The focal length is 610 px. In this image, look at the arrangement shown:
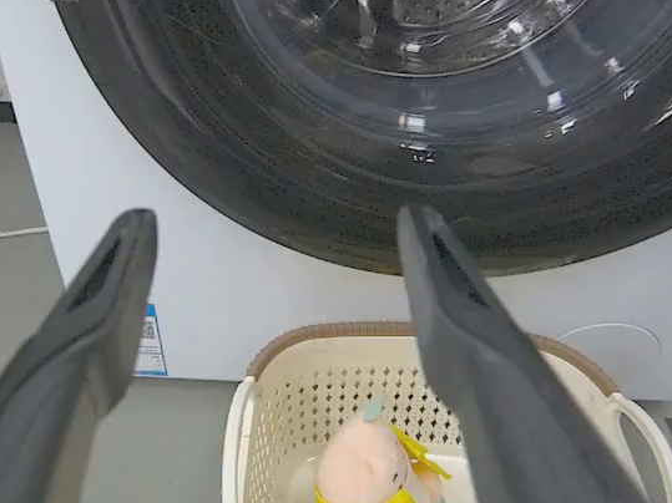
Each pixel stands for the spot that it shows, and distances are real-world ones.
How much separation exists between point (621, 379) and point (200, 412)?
0.42 meters

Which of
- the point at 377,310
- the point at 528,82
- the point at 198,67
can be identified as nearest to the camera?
the point at 198,67

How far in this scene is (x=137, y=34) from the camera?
13.74 inches

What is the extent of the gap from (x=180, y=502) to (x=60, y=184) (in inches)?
12.17

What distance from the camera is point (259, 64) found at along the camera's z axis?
1.306ft

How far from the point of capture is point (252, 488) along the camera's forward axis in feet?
1.50

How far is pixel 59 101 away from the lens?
41.1cm

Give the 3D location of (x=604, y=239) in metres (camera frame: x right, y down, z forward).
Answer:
(0.180, -0.008, 0.427)

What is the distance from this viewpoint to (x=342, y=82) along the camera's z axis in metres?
0.44

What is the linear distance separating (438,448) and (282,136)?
0.36m

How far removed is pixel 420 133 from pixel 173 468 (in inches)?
15.57

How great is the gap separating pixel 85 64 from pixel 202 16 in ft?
0.26

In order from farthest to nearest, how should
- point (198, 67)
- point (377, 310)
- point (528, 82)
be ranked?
1. point (377, 310)
2. point (528, 82)
3. point (198, 67)

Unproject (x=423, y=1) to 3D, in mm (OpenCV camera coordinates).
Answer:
(60, -174, 415)

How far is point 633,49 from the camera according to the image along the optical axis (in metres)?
0.40

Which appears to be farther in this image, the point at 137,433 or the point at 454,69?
the point at 137,433

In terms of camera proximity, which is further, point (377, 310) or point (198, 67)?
point (377, 310)

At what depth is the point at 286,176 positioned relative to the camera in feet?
1.36

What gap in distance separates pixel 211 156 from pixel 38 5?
146mm

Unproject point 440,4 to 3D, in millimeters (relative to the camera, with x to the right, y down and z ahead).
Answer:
(72, -172, 416)

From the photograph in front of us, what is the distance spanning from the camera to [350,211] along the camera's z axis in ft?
1.41

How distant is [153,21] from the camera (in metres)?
0.35

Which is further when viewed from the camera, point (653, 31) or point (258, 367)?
point (258, 367)
